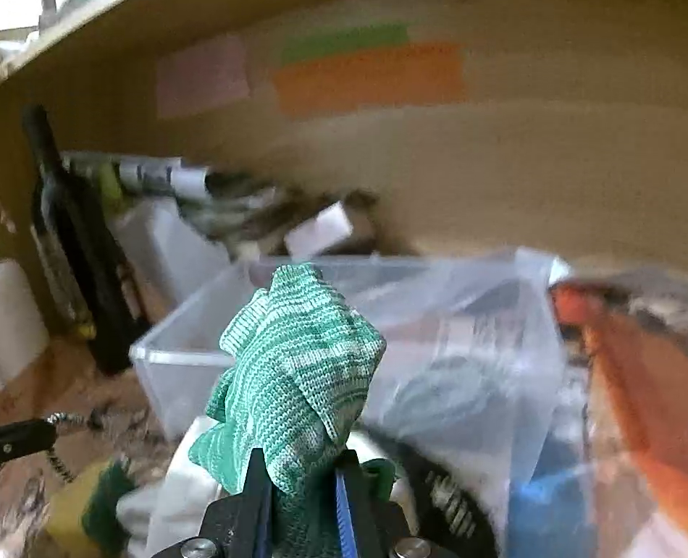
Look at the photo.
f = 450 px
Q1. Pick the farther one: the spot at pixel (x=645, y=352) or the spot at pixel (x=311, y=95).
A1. The spot at pixel (x=311, y=95), I'd say.

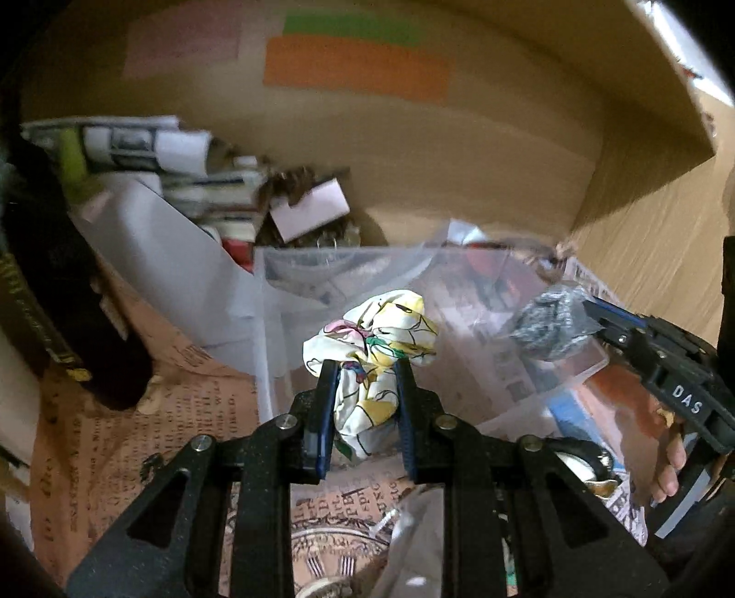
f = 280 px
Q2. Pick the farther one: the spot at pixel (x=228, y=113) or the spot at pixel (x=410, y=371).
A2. The spot at pixel (x=228, y=113), I'd say.

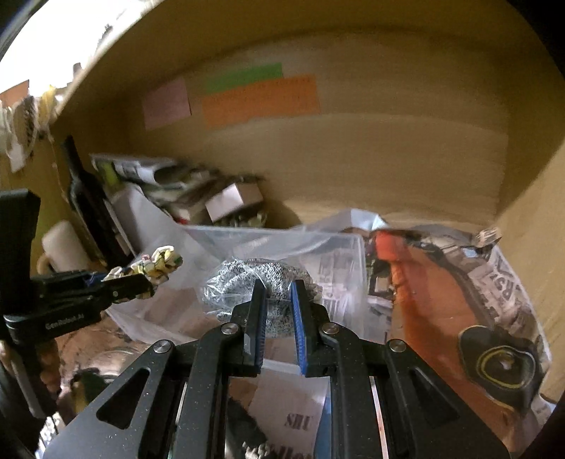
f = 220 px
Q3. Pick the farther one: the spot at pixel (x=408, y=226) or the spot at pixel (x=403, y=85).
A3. The spot at pixel (x=408, y=226), I'd say.

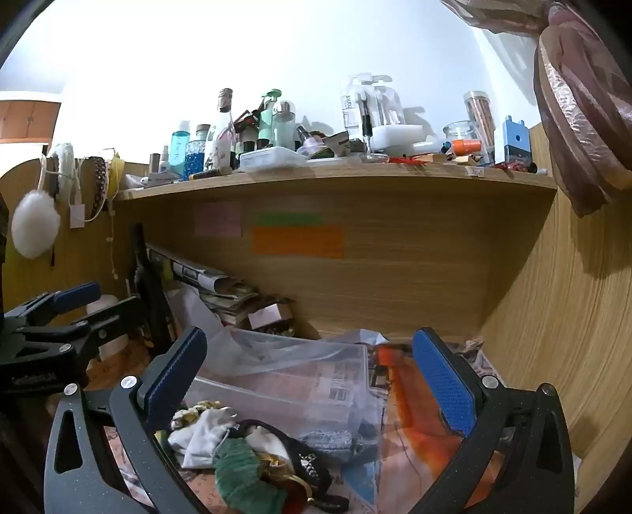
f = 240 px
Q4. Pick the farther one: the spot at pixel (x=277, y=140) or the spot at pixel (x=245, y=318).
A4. The spot at pixel (x=245, y=318), I'd say.

